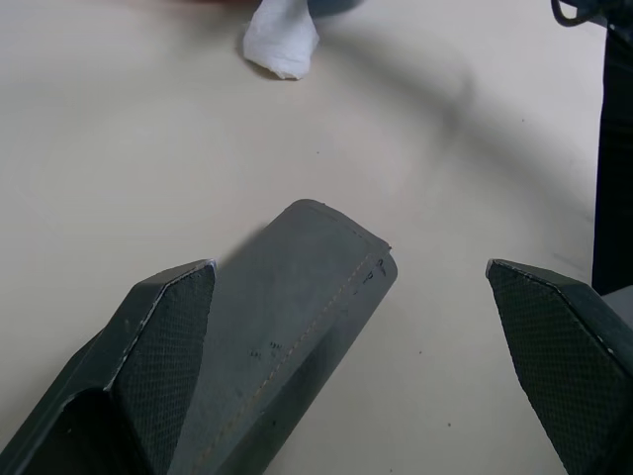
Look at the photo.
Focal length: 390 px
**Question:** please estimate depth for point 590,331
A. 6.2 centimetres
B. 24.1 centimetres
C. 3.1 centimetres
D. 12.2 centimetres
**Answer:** A

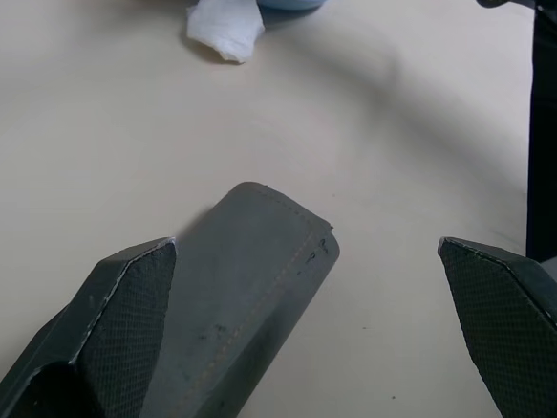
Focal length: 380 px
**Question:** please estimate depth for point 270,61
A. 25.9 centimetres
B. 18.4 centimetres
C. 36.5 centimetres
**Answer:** A

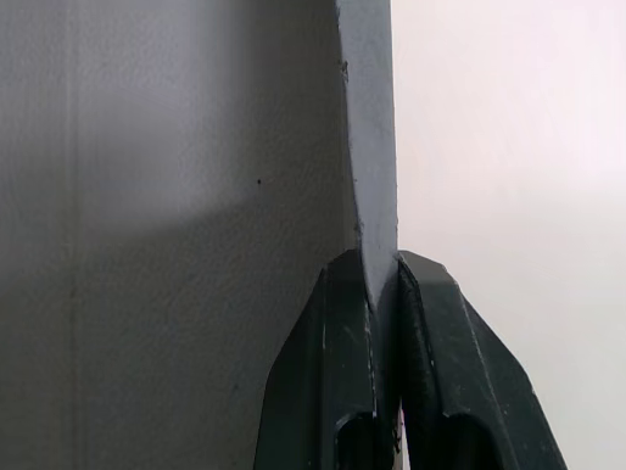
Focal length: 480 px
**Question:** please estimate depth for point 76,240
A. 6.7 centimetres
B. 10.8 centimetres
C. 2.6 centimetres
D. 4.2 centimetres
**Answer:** B

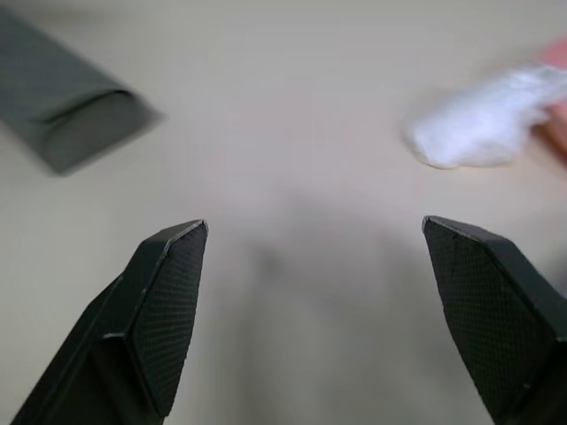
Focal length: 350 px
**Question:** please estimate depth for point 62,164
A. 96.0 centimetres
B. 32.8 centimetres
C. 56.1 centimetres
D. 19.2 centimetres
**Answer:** D

